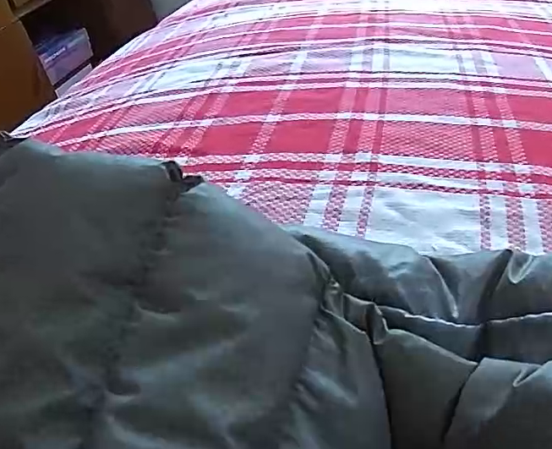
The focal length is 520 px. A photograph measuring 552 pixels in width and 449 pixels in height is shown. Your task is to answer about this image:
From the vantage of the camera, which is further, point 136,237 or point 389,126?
point 389,126

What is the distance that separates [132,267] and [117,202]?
0.014 metres

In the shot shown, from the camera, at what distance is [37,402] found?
0.079m

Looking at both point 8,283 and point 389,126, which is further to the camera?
point 389,126

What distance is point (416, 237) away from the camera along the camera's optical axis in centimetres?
18.7

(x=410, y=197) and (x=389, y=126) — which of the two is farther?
(x=389, y=126)

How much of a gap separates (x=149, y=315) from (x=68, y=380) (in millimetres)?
18

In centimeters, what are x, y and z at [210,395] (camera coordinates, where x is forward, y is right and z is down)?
(8.2, -1.1, 2.8)

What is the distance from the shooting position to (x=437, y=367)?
9.9 cm

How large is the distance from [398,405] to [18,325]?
0.076m

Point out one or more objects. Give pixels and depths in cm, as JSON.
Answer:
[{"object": "grey quilted puffer jacket", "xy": [549, 389], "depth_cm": 8.4}]

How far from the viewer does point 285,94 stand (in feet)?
1.009

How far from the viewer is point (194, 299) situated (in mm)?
91

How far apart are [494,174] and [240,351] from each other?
6.53 inches

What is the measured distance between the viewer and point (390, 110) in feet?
0.883

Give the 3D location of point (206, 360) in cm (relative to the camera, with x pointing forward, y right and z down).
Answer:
(8.6, -1.2, 2.3)

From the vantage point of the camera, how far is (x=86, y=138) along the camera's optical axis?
31.9 centimetres

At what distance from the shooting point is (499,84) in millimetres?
282
